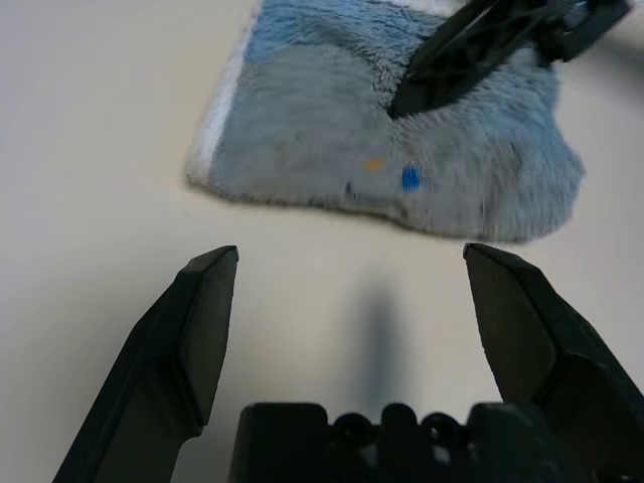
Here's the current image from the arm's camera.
What's the extra depth of the surface at <421, 150> beyond the surface at <123, 466>? Answer: 5.2 inches.
I want to know how far the surface at <312, 173> is from the camera. Answer: 7.3 inches.
Q: distance between the surface at <432, 143> and the surface at <123, 466>? Answer: 7.1 inches.
How far is the surface at <419, 232> from me, looking through this camera? Answer: 7.7 inches.
Work out how far the surface at <312, 173> is from the surface at <419, 232>. Answer: 2.3 inches.
Check which of the surface at <124, 363> and the surface at <432, 143> is farther from the camera. Answer: The surface at <432, 143>.
